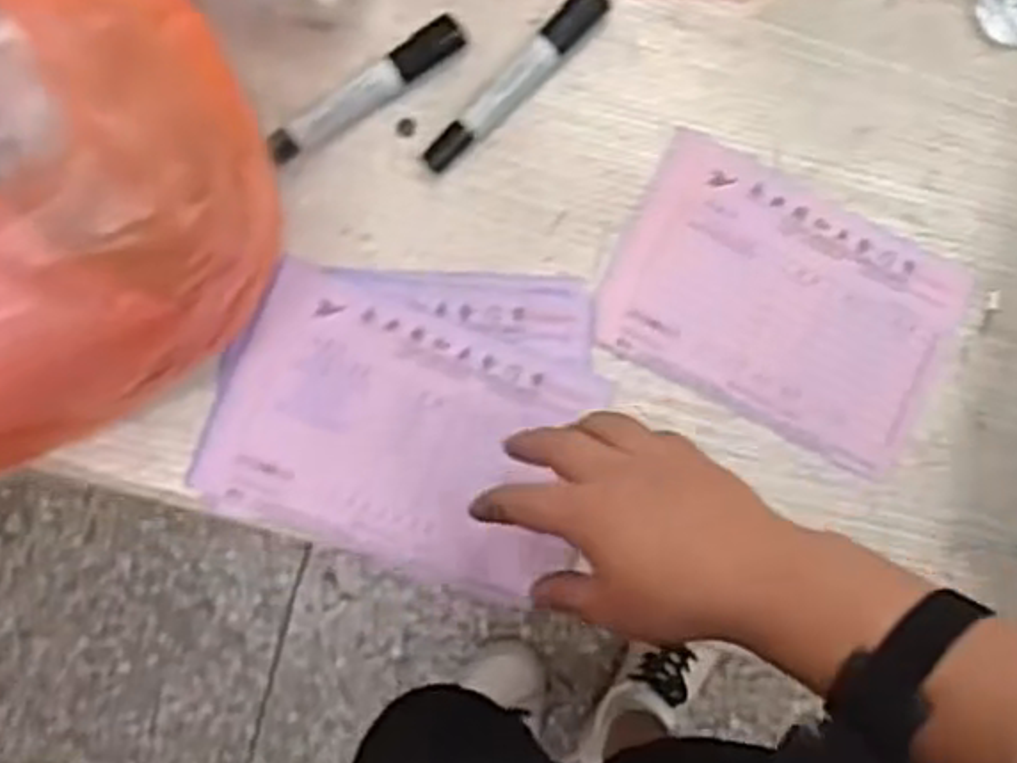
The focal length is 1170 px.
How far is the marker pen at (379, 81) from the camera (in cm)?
64.1
